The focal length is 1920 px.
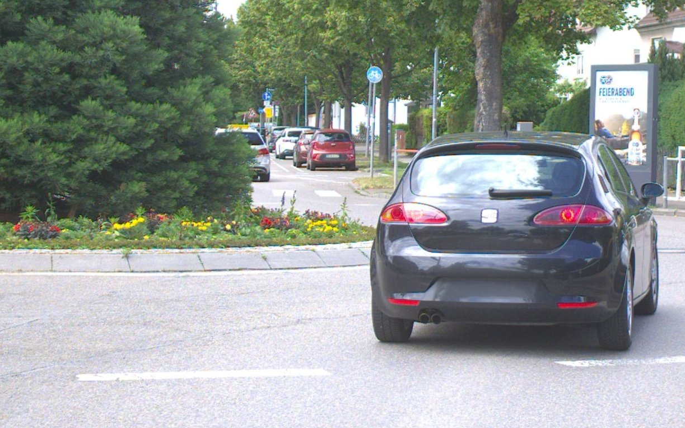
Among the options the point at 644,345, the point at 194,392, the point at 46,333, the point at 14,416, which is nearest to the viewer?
the point at 14,416

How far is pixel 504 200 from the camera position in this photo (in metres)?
12.0

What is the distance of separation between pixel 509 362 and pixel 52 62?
11.1 metres

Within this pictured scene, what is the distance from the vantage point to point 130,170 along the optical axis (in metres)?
22.8

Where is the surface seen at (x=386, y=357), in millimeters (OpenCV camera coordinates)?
(285, 915, 12363)

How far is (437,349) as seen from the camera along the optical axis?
41.8ft

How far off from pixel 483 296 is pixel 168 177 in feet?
36.8

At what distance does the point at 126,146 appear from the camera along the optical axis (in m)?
22.0

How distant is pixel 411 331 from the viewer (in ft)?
41.5

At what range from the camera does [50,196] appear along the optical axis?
879 inches

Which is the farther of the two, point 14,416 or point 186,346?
point 186,346

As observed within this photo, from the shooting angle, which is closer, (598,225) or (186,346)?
(598,225)

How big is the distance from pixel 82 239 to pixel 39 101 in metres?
2.60

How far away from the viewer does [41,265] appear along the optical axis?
19143mm

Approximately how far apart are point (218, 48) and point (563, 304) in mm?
12301

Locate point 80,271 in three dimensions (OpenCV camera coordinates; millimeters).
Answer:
(-2593, 566, 19127)

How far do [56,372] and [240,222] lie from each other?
10974 mm

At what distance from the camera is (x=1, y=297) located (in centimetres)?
1645

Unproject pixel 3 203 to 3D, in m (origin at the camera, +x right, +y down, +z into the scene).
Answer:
(-4.15, -0.13, 23.63)

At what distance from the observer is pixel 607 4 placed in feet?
139

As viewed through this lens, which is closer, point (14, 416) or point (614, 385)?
point (14, 416)

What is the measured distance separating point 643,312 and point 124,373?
332cm

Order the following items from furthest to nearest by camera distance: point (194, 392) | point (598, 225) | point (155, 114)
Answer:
point (155, 114)
point (598, 225)
point (194, 392)
